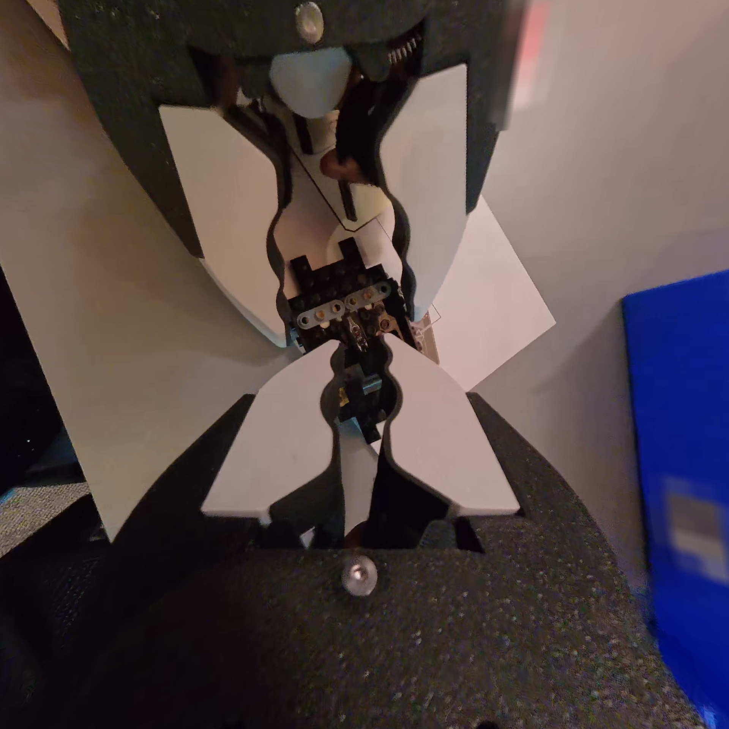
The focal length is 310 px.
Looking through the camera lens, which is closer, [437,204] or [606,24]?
[437,204]

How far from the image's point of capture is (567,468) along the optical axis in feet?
0.63

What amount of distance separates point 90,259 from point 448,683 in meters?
0.19

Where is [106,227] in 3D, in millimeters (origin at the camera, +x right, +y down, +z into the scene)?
(-115, -61, 137)

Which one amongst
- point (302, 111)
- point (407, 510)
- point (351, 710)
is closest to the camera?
point (351, 710)

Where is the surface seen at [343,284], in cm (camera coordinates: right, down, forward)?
(-1.0, -3.9, 14.7)

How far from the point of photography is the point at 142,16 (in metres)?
0.06

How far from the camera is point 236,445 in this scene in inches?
3.06

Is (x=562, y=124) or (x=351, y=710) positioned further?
(x=562, y=124)

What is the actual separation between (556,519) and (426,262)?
0.09 metres

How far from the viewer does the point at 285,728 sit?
3.6cm

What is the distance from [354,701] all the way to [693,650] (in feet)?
0.89

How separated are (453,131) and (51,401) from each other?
11.17 inches

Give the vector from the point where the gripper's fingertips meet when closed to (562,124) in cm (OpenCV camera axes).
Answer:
(11.3, -12.7, 3.0)

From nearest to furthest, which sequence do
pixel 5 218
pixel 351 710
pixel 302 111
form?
pixel 351 710
pixel 302 111
pixel 5 218

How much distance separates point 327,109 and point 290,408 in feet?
0.33

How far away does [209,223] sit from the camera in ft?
0.31

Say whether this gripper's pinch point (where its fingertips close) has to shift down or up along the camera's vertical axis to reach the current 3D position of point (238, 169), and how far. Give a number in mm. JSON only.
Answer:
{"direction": "up", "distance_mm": 44}

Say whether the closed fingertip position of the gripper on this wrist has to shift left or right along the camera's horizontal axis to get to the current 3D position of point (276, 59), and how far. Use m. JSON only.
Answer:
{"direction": "left", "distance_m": 0.024}

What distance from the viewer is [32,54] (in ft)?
0.41

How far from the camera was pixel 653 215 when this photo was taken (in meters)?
0.19

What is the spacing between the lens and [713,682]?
171mm

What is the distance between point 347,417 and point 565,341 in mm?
140

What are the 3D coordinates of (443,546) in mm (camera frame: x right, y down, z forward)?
(15, 34, 56)

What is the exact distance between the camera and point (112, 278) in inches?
5.45

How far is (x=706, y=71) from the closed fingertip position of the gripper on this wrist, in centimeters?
27.5

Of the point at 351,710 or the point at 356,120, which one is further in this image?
the point at 356,120
